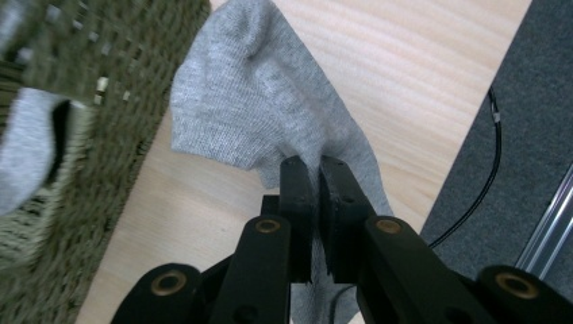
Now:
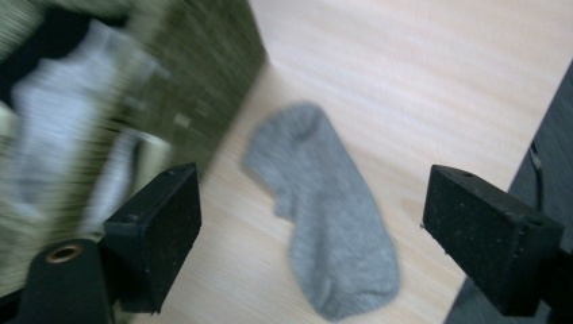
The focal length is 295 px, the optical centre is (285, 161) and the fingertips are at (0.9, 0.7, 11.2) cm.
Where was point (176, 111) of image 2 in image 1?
[98, 72]
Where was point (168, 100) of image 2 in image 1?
[84, 56]
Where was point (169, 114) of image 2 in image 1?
[89, 75]
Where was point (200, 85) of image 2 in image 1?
[128, 40]
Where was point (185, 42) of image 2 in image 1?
out of view
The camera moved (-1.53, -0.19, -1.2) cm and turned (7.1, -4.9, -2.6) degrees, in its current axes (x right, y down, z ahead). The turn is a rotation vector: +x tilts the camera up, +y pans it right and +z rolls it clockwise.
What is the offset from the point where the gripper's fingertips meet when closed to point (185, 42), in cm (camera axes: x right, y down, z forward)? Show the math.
Same point in image 1: out of view, so can't triangulate
Depth ≈ 12.5 cm
Right of the camera = (x - centre x) * depth / focal length = (185 - 285) * 12.5 / 295 = -4.2 cm
Down from the camera = (y - centre y) * depth / focal length = (42 - 161) * 12.5 / 295 = -5.0 cm
From the fingertips = (right, down, depth) - fingertips = (-4.2, -5.0, 12.5) - (0.9, 0.7, 11.2) = (-5.1, -5.7, 1.3) cm
Would the fingertips close on that exact spot? no
